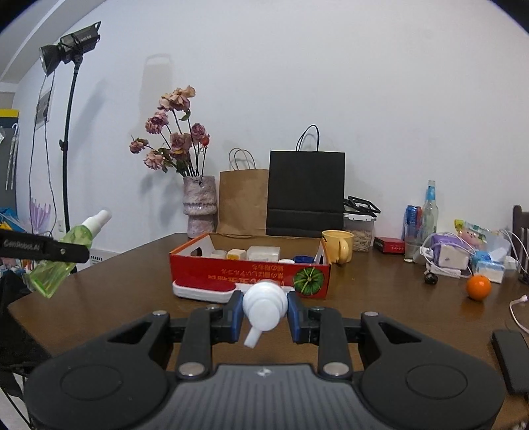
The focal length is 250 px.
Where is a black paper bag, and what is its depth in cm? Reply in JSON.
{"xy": [306, 193], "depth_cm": 79.3}
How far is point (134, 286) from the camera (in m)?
0.488
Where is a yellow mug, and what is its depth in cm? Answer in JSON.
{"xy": [339, 246], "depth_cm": 65.2}
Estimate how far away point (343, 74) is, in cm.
76.0
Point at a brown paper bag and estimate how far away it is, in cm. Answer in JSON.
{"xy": [243, 201], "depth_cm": 90.1}
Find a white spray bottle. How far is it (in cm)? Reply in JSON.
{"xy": [264, 302], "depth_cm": 12.4}
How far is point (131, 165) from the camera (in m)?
1.079
